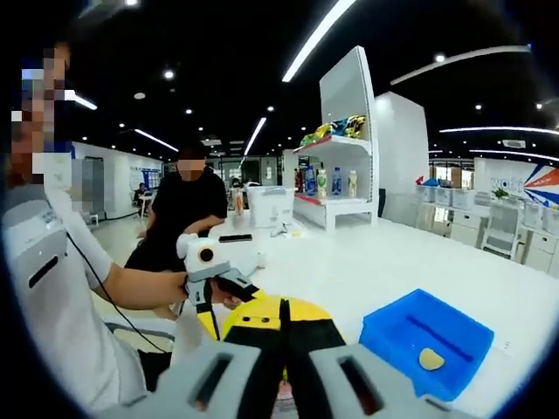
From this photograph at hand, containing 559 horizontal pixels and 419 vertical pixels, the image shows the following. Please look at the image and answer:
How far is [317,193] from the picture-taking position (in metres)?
1.207

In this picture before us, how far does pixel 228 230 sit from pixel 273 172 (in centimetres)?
461.9

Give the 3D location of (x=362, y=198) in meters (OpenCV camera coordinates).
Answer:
(0.474, -0.073, 1.130)

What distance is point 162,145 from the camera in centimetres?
488.4

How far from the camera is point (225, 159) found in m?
5.260

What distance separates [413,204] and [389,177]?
1136 millimetres

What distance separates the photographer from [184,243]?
27.3cm

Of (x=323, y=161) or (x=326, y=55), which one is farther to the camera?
(x=326, y=55)

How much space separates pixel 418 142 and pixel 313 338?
350.6 centimetres

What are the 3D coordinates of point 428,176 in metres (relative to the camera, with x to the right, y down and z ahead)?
(2.558, -0.606, 2.632)

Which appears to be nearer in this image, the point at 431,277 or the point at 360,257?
the point at 431,277

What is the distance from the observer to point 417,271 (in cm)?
48.2

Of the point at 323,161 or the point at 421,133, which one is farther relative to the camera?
the point at 421,133

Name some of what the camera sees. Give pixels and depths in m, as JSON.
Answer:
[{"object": "blue box", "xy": [403, 327], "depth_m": 0.266}, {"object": "yellow lid", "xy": [301, 310], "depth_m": 0.091}]

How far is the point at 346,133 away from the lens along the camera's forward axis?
3.377ft

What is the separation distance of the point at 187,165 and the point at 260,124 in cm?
418.2

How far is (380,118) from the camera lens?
2.494 m

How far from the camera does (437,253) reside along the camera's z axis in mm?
580
